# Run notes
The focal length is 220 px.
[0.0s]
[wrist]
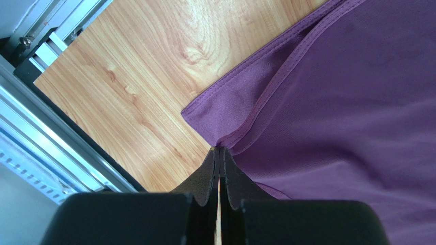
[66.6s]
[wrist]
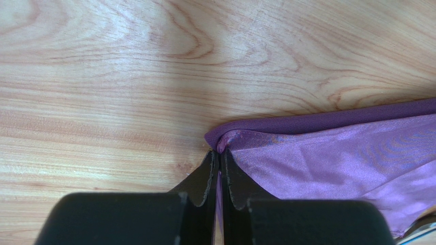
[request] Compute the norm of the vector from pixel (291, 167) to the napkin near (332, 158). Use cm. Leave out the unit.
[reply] 3.3
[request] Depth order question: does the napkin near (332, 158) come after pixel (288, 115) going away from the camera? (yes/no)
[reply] yes
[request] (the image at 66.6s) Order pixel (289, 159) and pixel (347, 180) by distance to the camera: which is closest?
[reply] pixel (289, 159)
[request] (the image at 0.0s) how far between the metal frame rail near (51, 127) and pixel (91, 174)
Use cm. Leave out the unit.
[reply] 7.9
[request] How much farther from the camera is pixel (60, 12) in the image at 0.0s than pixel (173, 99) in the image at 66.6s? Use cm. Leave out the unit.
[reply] 8.4
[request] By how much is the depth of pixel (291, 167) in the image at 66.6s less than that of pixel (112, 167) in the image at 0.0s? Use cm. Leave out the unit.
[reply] 13.4
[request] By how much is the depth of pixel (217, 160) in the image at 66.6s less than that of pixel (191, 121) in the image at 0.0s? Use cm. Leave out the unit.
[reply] 10.1
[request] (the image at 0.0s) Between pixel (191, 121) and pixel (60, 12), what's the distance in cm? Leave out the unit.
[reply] 16.0
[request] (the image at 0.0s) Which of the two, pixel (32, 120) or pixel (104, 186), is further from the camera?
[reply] pixel (104, 186)
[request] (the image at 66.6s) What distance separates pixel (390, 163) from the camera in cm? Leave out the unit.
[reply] 18.3
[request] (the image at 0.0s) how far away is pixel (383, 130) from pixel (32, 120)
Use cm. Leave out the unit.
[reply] 36.9
